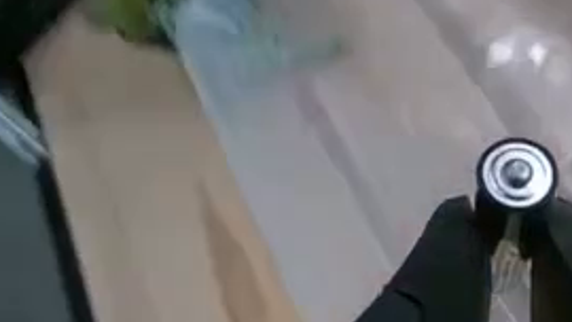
> What is the Euclidean distance between the spot at (299, 18) and the single battery at (517, 172)? Give it in cm.
39
> What is the distance between the camera and the single battery at (517, 172)? Give it in cm.
9
> Q: distance between the spot at (15, 198) and the spot at (198, 90)? Give it in cm.
24
> how far away is the spot at (551, 270) from the camera in this shot
Give it in cm.
8
> How big is the depth gap between the spot at (15, 198) and the spot at (187, 81)? Give it in cm.
14
> Next: the spot at (431, 126) or the spot at (299, 18), which is closer to the camera?
spot at (431, 126)
> Camera distance of the spot at (198, 90)? Give it in cm.
52
> Checking: how far is the spot at (287, 15) from my camera right now? Give it in cm.
48
